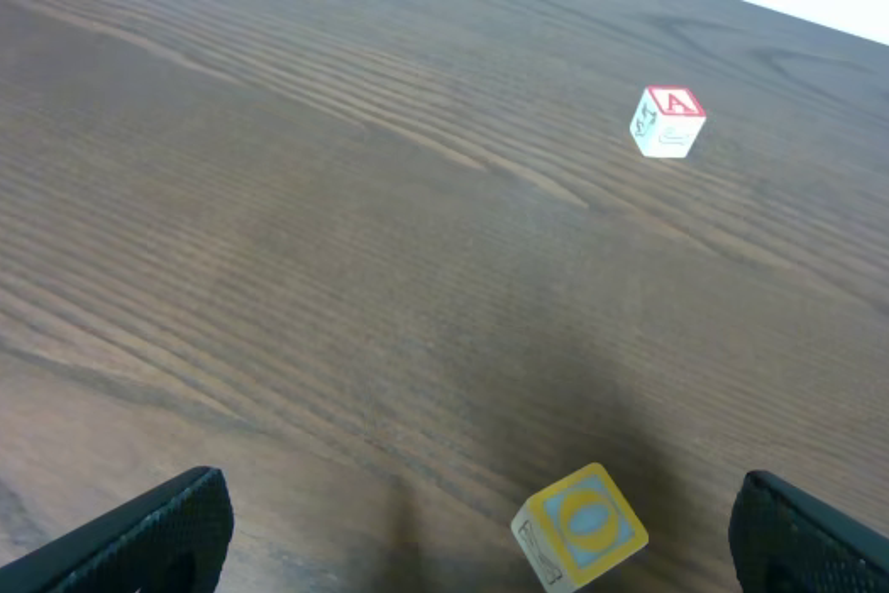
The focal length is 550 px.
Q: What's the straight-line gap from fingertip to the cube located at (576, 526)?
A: 0.089 m.
